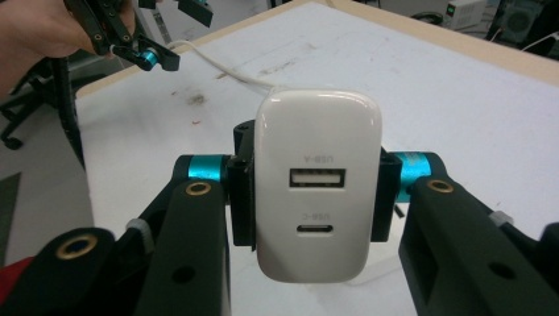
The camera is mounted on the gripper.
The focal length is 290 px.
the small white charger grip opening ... 35 mm.
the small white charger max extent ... 60 mm.
